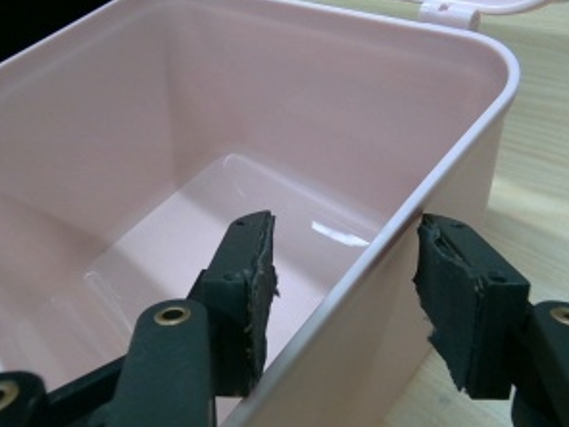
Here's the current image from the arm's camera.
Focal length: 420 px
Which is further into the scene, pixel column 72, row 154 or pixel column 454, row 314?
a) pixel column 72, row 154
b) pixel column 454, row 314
a
